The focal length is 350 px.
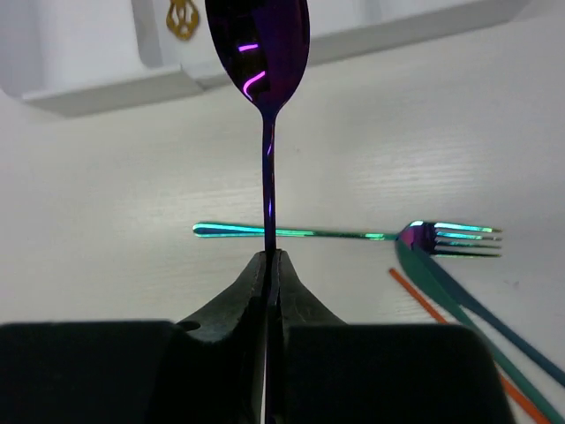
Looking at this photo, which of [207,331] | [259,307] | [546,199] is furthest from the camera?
[546,199]

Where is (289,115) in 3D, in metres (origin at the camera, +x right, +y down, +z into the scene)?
(0.004, -0.074, 0.259)

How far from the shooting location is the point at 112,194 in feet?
0.905

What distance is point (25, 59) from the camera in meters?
0.280

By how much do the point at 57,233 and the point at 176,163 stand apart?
0.378ft

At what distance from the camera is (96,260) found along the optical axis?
0.277m

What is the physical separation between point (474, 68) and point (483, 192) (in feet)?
0.285

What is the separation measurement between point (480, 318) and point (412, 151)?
12.5cm

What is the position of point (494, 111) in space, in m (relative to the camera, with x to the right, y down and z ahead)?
(0.146, -0.071, 0.240)

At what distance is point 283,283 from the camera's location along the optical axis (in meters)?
0.105

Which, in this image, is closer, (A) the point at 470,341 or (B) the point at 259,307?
(A) the point at 470,341

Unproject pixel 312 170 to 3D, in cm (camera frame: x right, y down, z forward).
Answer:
(2.0, -3.3, 25.6)

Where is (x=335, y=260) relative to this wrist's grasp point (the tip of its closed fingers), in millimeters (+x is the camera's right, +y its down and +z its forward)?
(42, 14, 104)

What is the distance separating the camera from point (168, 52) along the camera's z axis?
0.872 feet

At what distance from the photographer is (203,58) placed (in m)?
0.259

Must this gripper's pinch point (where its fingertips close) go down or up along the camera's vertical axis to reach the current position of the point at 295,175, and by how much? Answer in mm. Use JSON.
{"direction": "up", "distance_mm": 48}

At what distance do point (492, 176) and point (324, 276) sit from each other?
136 millimetres

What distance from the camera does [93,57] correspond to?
0.899 feet

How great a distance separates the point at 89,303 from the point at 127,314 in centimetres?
3.4

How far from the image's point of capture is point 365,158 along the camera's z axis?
251 millimetres

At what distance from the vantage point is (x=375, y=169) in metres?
0.250

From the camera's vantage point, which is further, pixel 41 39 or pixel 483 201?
pixel 41 39

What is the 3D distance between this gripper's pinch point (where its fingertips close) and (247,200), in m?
0.119

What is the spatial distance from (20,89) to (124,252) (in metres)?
0.157

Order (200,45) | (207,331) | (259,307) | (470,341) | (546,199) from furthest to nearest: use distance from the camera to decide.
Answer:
(200,45)
(546,199)
(259,307)
(207,331)
(470,341)

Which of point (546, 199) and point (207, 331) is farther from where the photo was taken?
point (546, 199)

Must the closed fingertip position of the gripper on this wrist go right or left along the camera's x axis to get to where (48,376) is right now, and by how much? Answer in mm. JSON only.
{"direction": "left", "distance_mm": 16}
